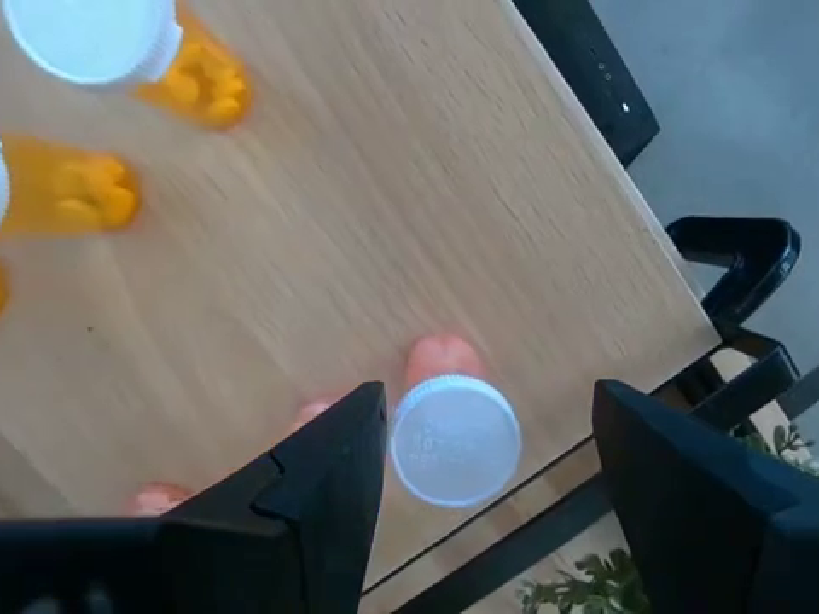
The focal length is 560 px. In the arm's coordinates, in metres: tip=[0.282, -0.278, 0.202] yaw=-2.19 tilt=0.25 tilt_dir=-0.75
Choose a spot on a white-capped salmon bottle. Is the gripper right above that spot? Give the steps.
White-capped salmon bottle: pixel (456, 439)
Going straight down, the gripper lands at: (474, 345)
Offset right in the picture: about -0.006 m
Offset up in the picture: about -0.020 m
Picture right, in the arm's axes = (cos(yaw), sin(yaw)) = (cos(-2.19), sin(-2.19)) = (-0.580, -0.814)
Picture up, in the arm's axes = (-sin(yaw), cos(yaw)) = (0.814, -0.580)
Move = offset right * picture right + offset up * picture up = -0.006 * (-0.580, -0.814) + (-0.020) * (0.814, -0.580) = (-0.013, 0.016) m
Goal = tip + move = (0.282, -0.278) + (-0.013, 0.016) = (0.269, -0.262) m
Distance to move = sqrt((-0.013)^2 + 0.016^2) = 0.021 m
Lined up (within 0.02 m)? 0.021 >= 0.02, so no
